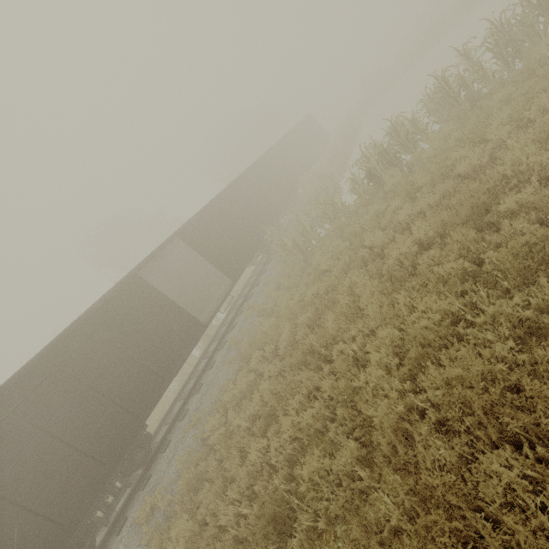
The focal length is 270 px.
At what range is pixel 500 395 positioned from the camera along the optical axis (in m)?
2.88

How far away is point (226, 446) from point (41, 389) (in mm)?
5430

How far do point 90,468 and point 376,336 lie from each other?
27.1ft

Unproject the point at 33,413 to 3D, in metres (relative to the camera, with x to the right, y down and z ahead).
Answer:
(-6.35, 3.67, 7.22)

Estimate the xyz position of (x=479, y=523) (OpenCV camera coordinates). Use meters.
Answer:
(1.81, 2.20, 2.42)

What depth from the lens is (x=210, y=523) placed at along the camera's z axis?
5.57m

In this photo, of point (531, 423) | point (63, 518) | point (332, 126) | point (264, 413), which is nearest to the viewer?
point (531, 423)

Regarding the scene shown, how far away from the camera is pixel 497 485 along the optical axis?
2557 millimetres

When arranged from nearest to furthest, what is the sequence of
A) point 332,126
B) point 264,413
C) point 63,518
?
point 264,413 → point 63,518 → point 332,126

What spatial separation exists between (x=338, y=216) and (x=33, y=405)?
1178 centimetres

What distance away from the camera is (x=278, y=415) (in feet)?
20.2

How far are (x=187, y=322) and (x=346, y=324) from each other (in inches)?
280

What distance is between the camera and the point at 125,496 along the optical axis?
9.01 meters

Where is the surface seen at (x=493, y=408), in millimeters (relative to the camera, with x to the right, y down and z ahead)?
(2211, 1354, 2770)

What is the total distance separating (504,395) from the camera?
2867 mm

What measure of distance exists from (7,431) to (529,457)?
1022cm

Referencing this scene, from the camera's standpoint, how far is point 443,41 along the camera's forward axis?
2681 centimetres

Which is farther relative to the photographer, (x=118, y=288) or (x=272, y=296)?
(x=272, y=296)

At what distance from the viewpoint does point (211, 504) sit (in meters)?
5.62

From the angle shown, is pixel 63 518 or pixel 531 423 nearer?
pixel 531 423

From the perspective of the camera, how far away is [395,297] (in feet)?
17.0

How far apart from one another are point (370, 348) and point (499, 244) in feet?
9.00

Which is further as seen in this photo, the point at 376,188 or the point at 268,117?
the point at 268,117
